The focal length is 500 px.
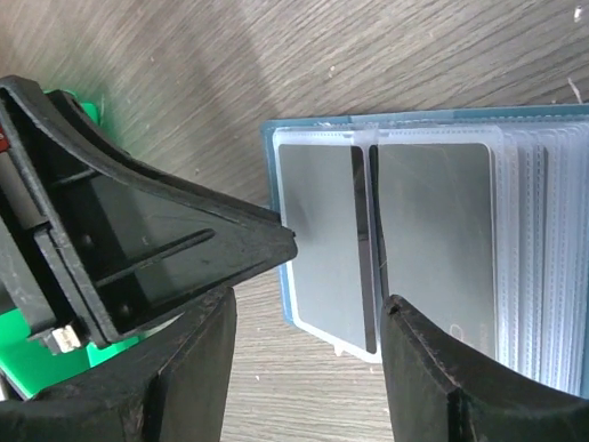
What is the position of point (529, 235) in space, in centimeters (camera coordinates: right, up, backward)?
(6.9, -0.4, -14.2)

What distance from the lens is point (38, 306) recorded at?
0.577 feet

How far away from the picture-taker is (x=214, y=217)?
7.85 inches

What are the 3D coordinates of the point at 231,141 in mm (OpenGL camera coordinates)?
(-33, 42, -265)

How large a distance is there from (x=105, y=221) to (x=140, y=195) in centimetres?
1.6

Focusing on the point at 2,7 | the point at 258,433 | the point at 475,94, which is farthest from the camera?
the point at 2,7

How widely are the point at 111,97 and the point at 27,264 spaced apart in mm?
203

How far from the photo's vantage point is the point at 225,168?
27.5cm

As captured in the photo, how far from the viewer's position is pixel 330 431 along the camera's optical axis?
0.27 m

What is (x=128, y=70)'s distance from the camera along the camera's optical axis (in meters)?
0.32

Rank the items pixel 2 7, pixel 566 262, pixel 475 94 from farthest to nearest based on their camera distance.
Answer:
pixel 2 7 > pixel 475 94 > pixel 566 262

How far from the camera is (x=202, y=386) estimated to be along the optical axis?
0.346 feet

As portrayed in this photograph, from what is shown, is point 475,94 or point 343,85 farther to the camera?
point 343,85

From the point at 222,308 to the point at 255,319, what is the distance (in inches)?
6.47

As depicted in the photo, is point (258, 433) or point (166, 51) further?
point (258, 433)

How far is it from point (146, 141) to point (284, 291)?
0.486 feet

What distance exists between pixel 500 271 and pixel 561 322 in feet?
0.09

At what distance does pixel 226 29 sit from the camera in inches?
9.71

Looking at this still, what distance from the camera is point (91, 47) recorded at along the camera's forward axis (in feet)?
1.15

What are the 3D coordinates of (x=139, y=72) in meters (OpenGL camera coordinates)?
(-0.096, 0.092, -0.314)

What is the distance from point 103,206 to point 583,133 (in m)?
0.17

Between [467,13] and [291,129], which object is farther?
[291,129]

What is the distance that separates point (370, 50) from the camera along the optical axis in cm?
19.1
